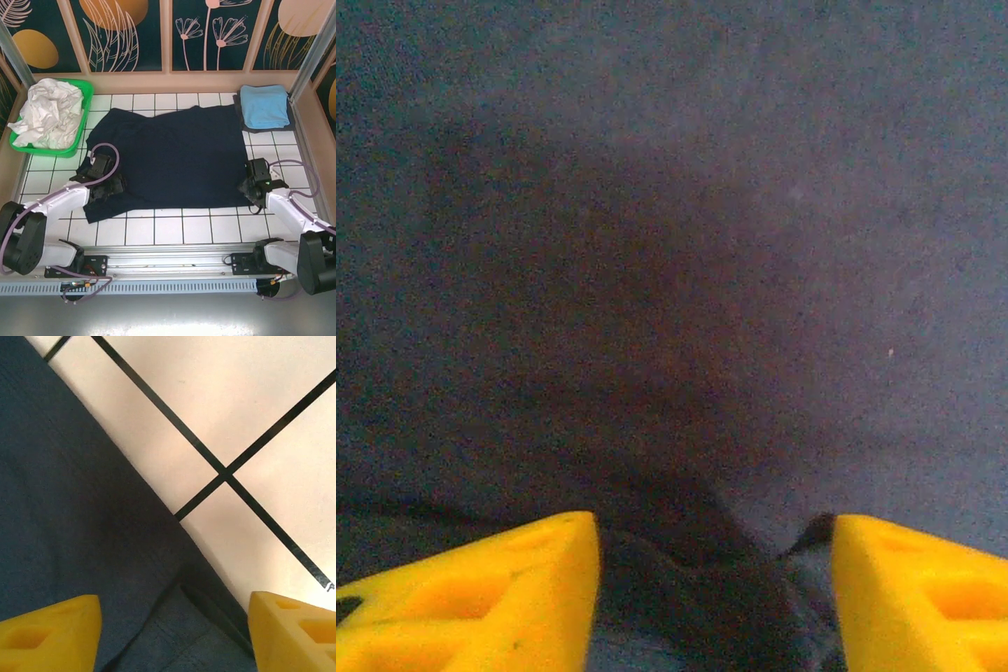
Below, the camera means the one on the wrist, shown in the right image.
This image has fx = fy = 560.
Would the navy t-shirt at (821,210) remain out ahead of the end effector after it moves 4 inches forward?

No

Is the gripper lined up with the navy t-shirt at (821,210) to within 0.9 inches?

No

